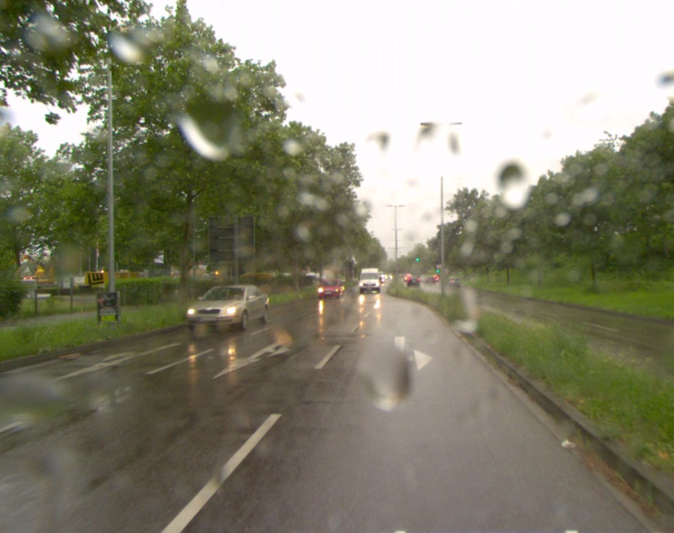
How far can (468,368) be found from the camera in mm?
8836

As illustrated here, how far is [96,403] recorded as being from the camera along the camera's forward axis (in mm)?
7676

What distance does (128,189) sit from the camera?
21531 millimetres

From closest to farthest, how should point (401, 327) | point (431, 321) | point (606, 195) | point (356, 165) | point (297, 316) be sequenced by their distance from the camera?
point (401, 327)
point (431, 321)
point (297, 316)
point (606, 195)
point (356, 165)

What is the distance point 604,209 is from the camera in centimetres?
3115

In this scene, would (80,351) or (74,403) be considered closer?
(74,403)

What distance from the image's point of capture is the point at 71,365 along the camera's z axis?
40.6ft

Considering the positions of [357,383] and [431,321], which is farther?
[431,321]

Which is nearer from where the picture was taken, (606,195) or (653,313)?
(653,313)

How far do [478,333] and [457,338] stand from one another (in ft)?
6.65

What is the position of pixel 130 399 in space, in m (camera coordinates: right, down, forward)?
(-2.93, 1.95, 7.79)

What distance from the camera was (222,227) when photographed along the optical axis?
98.9 feet

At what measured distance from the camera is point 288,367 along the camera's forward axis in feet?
32.3

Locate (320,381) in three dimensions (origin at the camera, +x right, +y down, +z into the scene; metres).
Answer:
(-0.21, 1.89, 8.38)

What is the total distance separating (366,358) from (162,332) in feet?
27.8

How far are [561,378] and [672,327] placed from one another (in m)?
14.2

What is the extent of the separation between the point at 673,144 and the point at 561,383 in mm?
19480

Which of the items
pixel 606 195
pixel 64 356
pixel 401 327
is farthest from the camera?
pixel 606 195

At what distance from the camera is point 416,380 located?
26.3ft

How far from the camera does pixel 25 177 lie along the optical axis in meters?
41.9

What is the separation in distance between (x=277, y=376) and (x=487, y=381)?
3620 mm

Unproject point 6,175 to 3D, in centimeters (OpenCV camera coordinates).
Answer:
(-2564, -706, 4411)

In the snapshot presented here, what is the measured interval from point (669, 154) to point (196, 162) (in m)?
19.2
